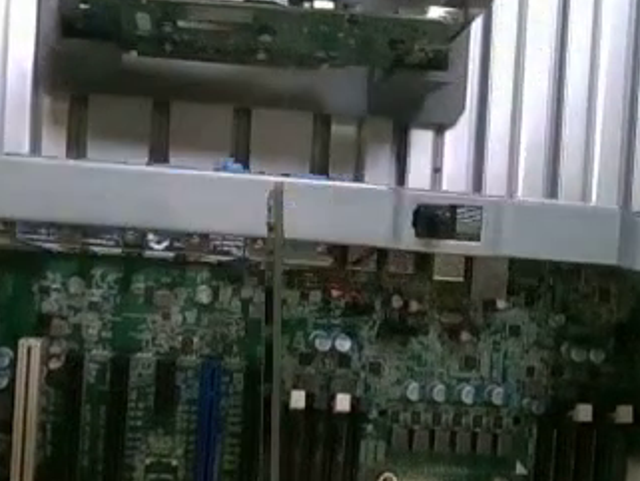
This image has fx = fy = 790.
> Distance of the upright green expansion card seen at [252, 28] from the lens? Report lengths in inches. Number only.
12.8
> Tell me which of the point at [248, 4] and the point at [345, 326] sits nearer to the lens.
point at [248, 4]
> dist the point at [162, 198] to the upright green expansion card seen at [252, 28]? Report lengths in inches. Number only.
5.5
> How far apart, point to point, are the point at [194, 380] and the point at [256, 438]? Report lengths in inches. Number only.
1.6
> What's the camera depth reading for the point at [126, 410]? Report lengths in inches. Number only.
13.4
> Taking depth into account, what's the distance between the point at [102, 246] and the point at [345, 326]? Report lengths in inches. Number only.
4.7
